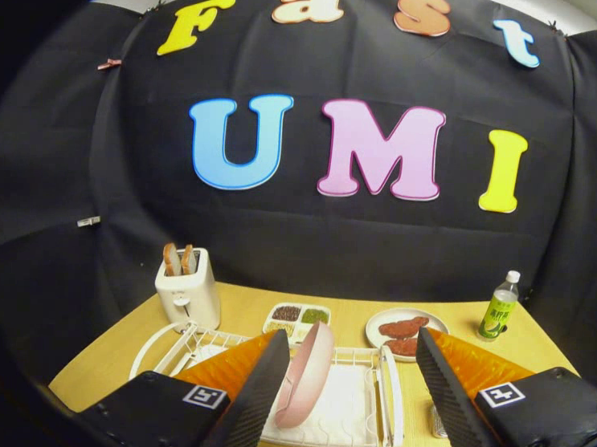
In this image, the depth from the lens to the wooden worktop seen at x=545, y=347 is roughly 0.35 m.
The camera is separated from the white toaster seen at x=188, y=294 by 0.53 m.
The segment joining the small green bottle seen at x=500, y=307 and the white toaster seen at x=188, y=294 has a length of 0.68 m.
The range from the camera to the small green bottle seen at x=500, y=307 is 0.42 m.
